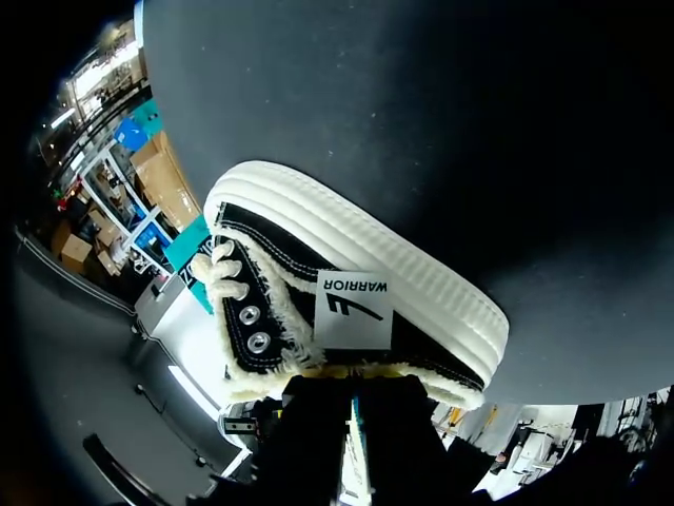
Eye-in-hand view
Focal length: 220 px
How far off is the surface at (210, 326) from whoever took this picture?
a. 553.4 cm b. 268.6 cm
b.
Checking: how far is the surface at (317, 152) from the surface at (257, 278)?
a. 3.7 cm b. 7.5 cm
b.
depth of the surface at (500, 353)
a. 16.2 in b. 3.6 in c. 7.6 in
b.
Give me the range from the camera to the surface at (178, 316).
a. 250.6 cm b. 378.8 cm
a.
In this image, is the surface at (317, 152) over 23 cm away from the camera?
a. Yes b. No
b.
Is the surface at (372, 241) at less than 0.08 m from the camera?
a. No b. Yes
a.
